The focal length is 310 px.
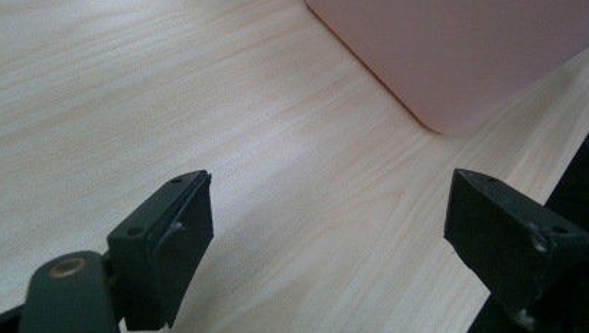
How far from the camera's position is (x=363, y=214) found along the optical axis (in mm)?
164

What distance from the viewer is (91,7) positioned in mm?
167

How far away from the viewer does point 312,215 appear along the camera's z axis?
6.13 inches

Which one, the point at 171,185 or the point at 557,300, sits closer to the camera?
the point at 557,300

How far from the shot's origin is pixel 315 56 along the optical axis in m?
0.20

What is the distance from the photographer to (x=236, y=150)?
0.16 m

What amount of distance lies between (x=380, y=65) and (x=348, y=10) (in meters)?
0.04

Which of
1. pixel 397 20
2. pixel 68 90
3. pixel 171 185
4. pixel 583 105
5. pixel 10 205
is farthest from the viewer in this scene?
pixel 583 105

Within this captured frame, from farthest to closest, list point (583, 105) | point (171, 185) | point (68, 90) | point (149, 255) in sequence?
point (583, 105), point (68, 90), point (171, 185), point (149, 255)

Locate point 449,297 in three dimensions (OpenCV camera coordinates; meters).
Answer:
(0.079, 0.067, 0.157)

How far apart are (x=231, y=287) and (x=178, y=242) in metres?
0.07

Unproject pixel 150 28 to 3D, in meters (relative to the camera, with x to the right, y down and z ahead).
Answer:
(-0.079, -0.076, 0.173)

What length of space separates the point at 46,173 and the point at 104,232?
35 millimetres

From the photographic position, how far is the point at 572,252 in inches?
2.40

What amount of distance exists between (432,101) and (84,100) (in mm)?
185

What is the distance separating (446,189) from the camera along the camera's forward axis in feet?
0.61

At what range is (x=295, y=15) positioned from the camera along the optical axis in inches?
8.29

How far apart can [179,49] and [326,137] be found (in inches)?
3.72

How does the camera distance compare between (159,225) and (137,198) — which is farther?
(137,198)

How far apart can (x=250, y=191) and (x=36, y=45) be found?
123mm

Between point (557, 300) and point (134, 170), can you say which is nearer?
point (557, 300)

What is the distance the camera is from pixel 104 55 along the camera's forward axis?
158 millimetres

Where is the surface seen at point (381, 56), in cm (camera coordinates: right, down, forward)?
(5.5, -6.9, 19.5)
